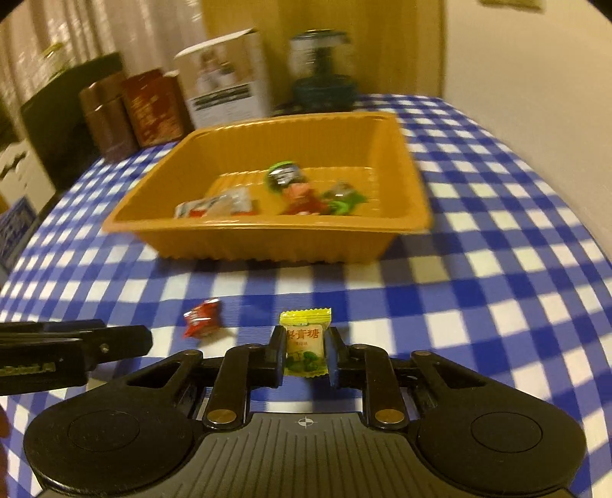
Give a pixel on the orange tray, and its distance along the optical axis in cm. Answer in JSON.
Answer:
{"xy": [267, 239], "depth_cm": 21.0}

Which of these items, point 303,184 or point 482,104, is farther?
point 482,104

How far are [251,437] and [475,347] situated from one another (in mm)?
173

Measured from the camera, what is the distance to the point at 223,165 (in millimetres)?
361

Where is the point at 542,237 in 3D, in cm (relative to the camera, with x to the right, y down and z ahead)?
(24.5, -2.8, 22.0)

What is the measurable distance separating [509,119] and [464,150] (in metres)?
0.119

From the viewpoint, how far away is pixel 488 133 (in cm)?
38.6

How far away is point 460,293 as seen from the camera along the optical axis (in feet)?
0.646

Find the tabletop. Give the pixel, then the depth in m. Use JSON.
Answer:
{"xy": [497, 307], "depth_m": 0.183}

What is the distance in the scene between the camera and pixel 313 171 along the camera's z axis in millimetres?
339

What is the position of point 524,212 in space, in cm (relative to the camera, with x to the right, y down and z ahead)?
(24.5, -5.8, 24.8)

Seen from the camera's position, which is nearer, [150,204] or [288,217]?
[288,217]

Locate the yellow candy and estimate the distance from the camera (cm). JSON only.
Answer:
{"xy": [305, 347], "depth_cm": 12.8}

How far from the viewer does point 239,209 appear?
0.269 m

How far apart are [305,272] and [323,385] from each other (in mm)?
95

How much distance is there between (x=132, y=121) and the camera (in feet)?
1.509

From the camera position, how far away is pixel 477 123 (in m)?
0.429

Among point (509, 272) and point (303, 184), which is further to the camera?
point (303, 184)

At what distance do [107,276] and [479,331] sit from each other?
35.7 centimetres

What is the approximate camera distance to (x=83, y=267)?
0.280 m
